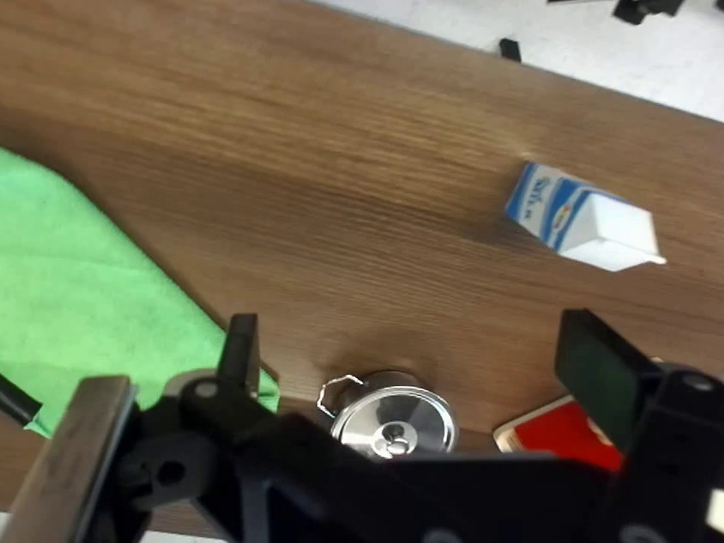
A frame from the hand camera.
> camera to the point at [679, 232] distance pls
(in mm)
about 427 millimeters
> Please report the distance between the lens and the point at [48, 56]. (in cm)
about 31.5 centimeters
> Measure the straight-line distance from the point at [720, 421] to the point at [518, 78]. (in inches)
about 11.9 inches
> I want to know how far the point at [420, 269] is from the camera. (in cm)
about 40.9 centimeters
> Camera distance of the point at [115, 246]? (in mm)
about 364 millimeters
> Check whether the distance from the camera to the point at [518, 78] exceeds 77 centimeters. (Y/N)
N
